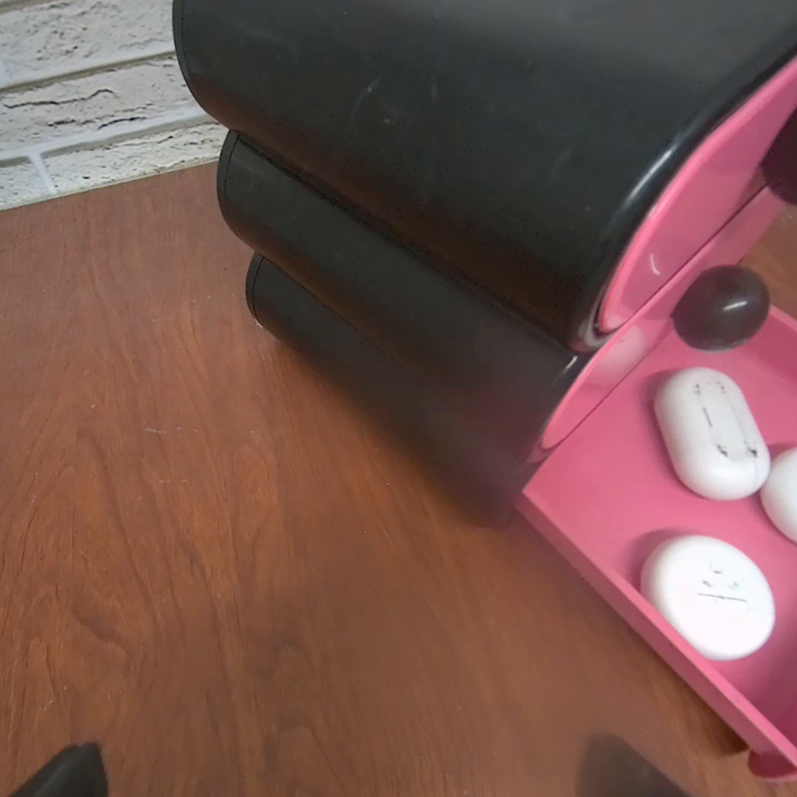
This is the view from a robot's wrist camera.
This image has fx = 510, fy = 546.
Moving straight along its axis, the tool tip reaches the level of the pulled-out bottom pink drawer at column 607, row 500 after 16.2 cm.
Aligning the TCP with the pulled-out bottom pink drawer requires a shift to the right.
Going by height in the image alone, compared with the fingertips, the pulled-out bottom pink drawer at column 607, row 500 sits higher.
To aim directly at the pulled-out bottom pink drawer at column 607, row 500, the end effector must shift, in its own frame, down.
